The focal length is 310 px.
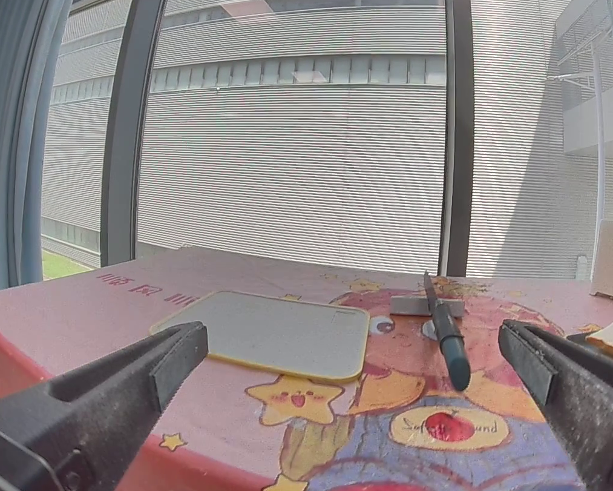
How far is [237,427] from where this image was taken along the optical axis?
248 mm

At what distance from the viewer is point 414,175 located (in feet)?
3.326

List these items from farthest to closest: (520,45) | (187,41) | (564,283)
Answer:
(187,41) > (520,45) > (564,283)

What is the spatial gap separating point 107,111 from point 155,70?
343 millimetres

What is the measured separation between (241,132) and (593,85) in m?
1.342

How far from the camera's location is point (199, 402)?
27.6cm

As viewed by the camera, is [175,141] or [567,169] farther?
[175,141]

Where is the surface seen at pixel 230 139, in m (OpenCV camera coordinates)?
(-0.312, -0.415, 1.220)

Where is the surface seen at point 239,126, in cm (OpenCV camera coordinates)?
(-27.6, -46.3, 119.6)

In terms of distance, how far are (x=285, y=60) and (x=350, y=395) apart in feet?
3.818

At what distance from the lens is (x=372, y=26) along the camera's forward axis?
37.60 inches

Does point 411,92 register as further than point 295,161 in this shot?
No

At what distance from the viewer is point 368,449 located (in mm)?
227

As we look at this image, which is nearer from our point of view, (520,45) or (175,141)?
(520,45)

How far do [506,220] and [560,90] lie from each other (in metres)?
0.498

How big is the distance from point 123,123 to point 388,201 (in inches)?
49.35

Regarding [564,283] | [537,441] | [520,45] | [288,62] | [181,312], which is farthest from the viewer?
[288,62]

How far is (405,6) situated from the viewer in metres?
0.899

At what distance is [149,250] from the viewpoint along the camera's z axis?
1475 mm

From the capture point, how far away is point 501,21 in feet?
2.612

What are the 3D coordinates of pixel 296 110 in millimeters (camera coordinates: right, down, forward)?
(-45, -494, 1106)

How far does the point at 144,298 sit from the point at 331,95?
908 millimetres

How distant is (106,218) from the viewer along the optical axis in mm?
1377
